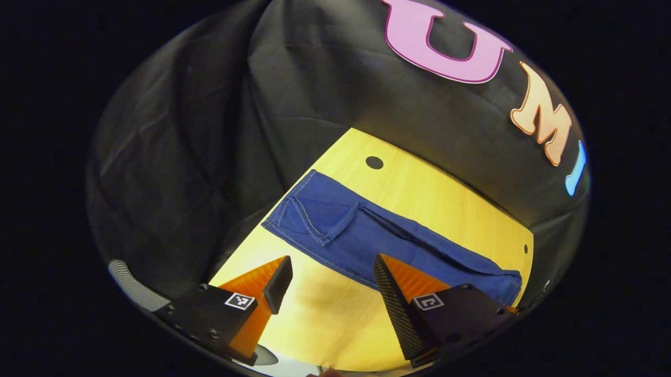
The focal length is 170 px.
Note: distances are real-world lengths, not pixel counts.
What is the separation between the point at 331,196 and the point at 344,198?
0.02 m

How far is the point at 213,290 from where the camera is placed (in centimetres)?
6.2

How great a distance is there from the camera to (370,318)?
17.9 centimetres

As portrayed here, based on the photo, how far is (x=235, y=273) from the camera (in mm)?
187

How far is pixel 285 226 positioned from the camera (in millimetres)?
239

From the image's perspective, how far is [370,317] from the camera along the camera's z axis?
0.589 ft

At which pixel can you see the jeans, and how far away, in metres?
(367, 236), 0.254 metres

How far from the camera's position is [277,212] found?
0.808 ft

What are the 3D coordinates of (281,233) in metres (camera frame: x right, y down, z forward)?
(-0.080, 0.075, 0.234)

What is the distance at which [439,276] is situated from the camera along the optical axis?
0.740ft

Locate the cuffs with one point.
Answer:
(300,217)

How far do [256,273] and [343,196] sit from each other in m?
0.20

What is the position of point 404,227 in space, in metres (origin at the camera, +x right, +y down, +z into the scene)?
(0.114, 0.073, 0.258)

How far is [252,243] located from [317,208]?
11.8 centimetres

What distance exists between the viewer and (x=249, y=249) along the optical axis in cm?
21.3

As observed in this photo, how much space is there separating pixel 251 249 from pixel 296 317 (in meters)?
0.13
